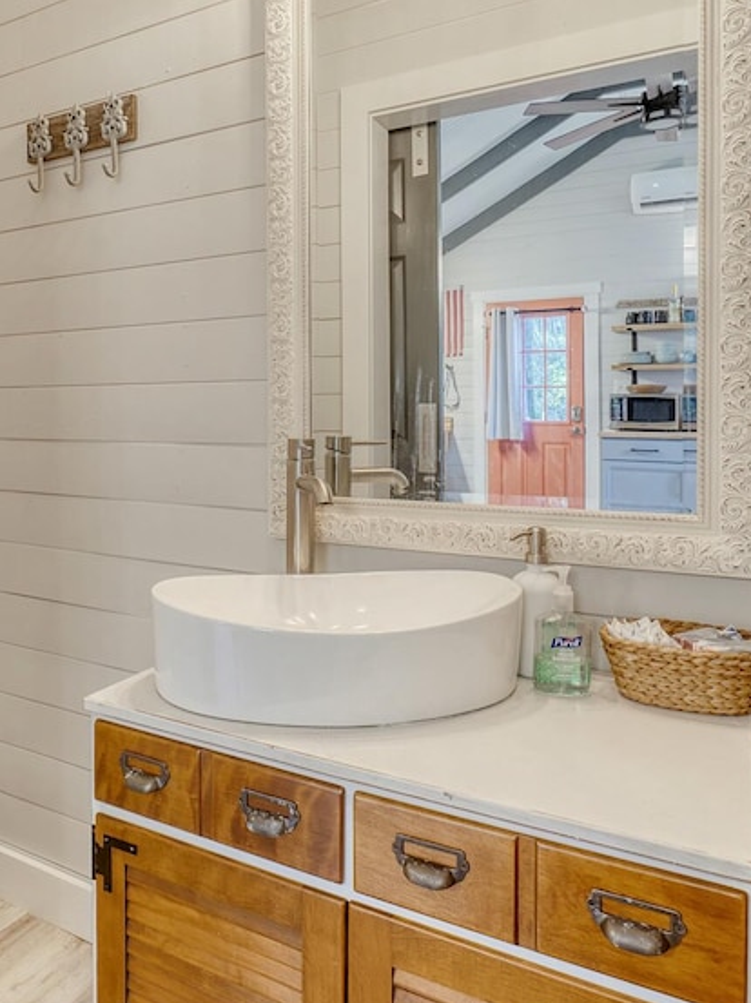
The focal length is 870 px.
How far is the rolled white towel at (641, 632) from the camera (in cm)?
118.6
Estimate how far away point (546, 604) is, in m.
1.254
